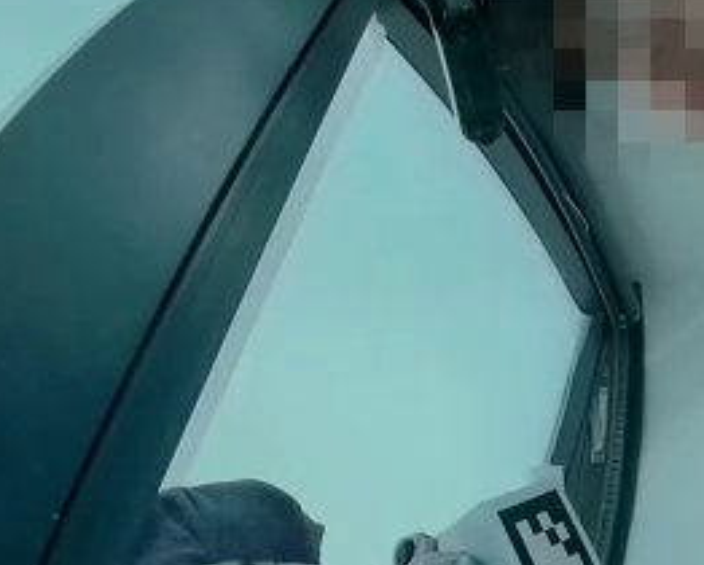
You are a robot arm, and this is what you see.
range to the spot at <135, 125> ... 5.3 inches
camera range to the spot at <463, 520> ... 7.3 inches
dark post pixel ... <122, 289>
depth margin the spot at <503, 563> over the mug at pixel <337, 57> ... no mug visible
